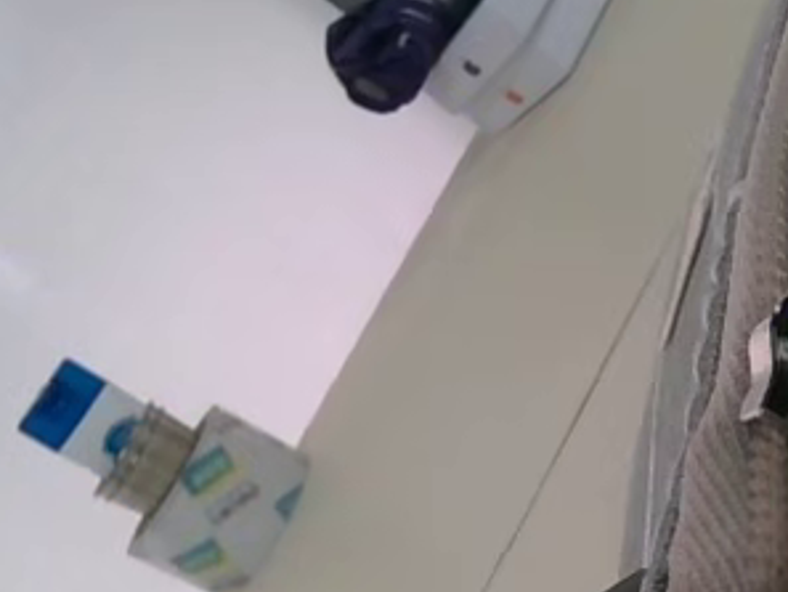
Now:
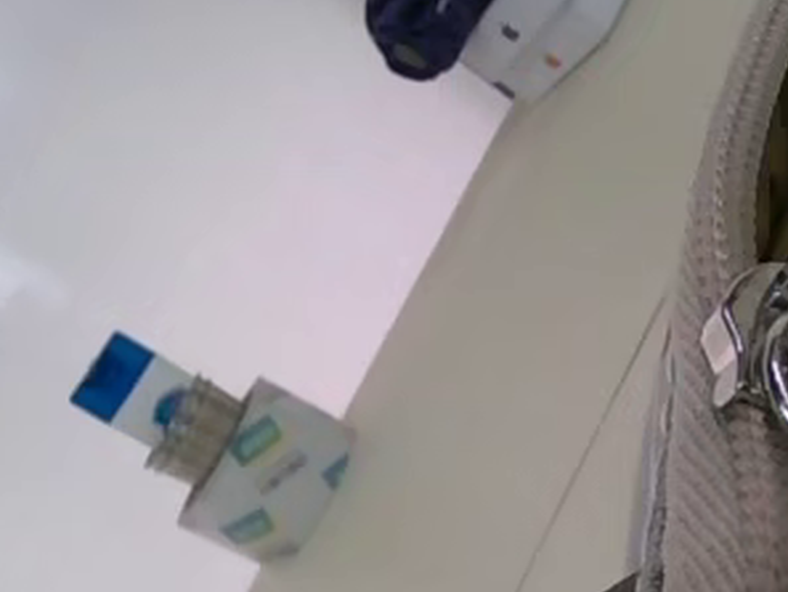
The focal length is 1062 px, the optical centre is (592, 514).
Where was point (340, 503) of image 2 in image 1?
[293, 534]
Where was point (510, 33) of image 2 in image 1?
[472, 68]
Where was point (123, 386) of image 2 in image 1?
[73, 414]
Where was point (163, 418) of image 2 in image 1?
[113, 447]
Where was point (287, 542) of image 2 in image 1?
[238, 573]
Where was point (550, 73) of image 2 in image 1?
[512, 108]
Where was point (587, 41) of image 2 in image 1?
[548, 78]
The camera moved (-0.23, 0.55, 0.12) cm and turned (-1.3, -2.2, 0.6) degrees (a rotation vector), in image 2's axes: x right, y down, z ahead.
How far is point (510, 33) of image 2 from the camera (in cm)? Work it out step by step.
In image 1: (472, 68)
Lens distortion: small
Corrected for the turn = (472, 68) rotated by (1.3, 2.2, -0.6) degrees = (507, 42)
Parallax in y = 42 - 33 = 9 px, too small to triangulate
Estimated depth ≈ 55.7 cm
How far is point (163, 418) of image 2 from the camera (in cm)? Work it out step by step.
In image 1: (113, 447)
Lens distortion: small
Corrected for the turn = (113, 447) rotated by (1.3, 2.2, -0.6) degrees = (160, 429)
Parallax in y = 429 - 418 = 11 px
Pixels from centre = 429 - 514 = -85 px
Depth = (focal length · move down - pixels from centre · move ahead) / parallax = (1062 · 0.55 - (-85) · 0.12) / 11 = (584.1 - (-10.2)) / 11 = 594.3 / 11 = 54.0 cm
